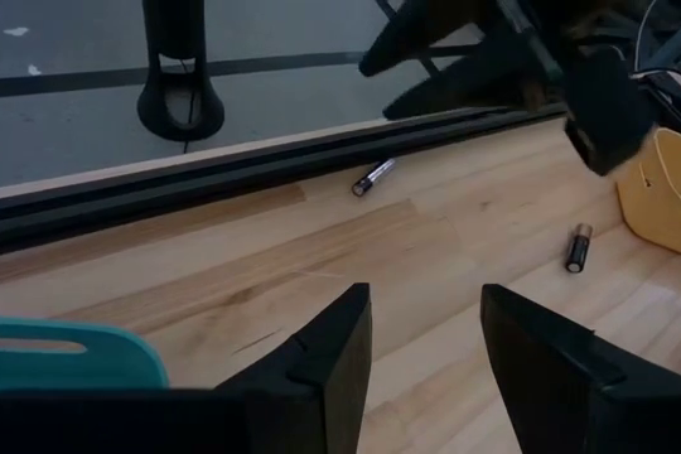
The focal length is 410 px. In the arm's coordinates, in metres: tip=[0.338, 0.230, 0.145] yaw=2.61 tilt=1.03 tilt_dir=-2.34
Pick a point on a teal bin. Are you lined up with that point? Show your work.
Teal bin: at (115, 363)
Spot straight below the gripper: (309, 412)
Error right in the image ~ -0.089 m
Error up in the image ~ 0.003 m
Image right, in the arm's axes = (cos(yaw), sin(yaw)) = (cos(2.61), sin(2.61)) = (-0.862, 0.507)
Image up, in the arm's axes = (-sin(yaw), cos(yaw)) = (-0.507, -0.862)
Move = error right * image right + error up * image up = -0.089 * (-0.862, 0.507) + 0.003 * (-0.507, -0.862) = (0.075, -0.048) m
New position = tip + move = (0.338, 0.230) + (0.075, -0.048) = (0.413, 0.182) m
Length of the move = sqrt(0.075**2 + (-0.048)**2) = 0.089 m
Lined up (within 0.02 m)? 0.089 >= 0.02, so no
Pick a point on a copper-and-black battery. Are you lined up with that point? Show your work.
Copper-and-black battery: at (580, 244)
Spot straight below the gripper: (309, 412)
Error right in the image ~ 0.205 m
Error up in the image ~ 0.143 m
Image right, in the arm's axes = (cos(yaw), sin(yaw)) = (cos(2.61), sin(2.61)) = (-0.862, 0.507)
Image up, in the arm's axes = (-sin(yaw), cos(yaw)) = (-0.507, -0.862)
Move = error right * image right + error up * image up = 0.205 * (-0.862, 0.507) + 0.143 * (-0.507, -0.862) = (-0.249, -0.019) m
New position = tip + move = (0.338, 0.230) + (-0.249, -0.019) = (0.089, 0.211) m
Length of the move = sqrt((-0.249)**2 + (-0.019)**2) = 0.250 m
Lined up (within 0.02 m)? 0.250 >= 0.02, so no
